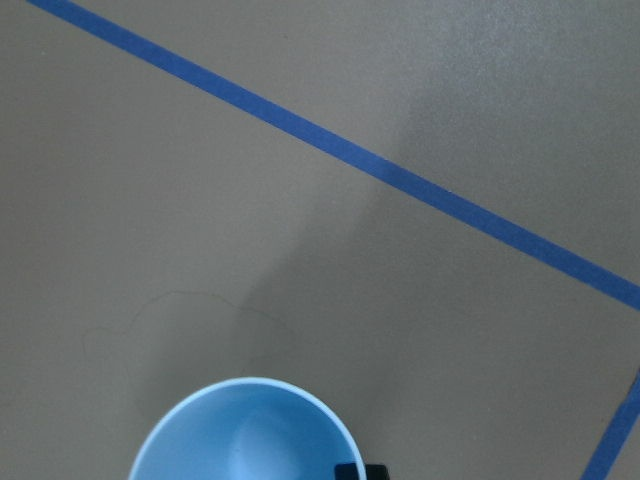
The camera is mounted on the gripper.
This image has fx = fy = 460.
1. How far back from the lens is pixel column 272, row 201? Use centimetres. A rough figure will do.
Pixel column 272, row 201 sits about 23 centimetres away.
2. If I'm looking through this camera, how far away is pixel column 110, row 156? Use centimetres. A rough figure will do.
The camera is 23 centimetres from pixel column 110, row 156.
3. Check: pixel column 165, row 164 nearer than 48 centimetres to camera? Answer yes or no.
Yes.
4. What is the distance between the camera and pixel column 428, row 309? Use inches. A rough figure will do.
Roughly 9 inches.
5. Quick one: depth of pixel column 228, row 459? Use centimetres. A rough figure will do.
Roughly 21 centimetres from the viewpoint.
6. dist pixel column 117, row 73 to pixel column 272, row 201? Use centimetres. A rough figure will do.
Looks like 10 centimetres.
